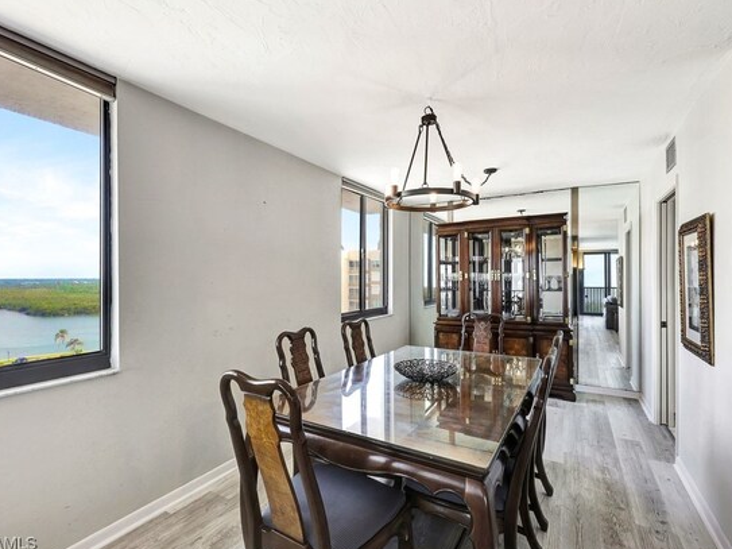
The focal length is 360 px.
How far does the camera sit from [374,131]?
277cm

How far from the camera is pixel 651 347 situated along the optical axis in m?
3.46

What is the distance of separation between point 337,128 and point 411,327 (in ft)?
11.5

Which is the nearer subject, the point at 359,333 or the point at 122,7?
the point at 122,7

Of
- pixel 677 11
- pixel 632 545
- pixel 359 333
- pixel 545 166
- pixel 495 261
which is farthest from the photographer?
pixel 495 261

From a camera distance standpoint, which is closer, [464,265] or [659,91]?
[659,91]

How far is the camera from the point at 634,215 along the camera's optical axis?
13.8ft

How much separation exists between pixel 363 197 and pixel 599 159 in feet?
8.25

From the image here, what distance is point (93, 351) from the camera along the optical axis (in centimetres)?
202

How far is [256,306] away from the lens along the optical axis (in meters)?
2.96

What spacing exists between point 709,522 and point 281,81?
3.42 meters

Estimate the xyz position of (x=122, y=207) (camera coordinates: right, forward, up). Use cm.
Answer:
(-138, 209, 38)

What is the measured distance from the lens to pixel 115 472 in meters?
2.04

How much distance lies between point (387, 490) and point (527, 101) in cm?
232

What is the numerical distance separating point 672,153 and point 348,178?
2.92m

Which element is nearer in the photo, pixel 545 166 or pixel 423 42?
pixel 423 42

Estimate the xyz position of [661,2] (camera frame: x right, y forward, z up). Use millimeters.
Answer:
(1166, 1394, 1074)

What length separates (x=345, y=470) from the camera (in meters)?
1.74

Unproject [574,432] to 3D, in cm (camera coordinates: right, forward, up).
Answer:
(187, 321, -141)

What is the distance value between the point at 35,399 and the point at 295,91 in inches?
81.8

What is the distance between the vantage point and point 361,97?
2241 mm

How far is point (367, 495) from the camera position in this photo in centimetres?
153

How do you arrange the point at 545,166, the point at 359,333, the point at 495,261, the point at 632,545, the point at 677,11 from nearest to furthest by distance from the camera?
1. the point at 677,11
2. the point at 632,545
3. the point at 359,333
4. the point at 545,166
5. the point at 495,261
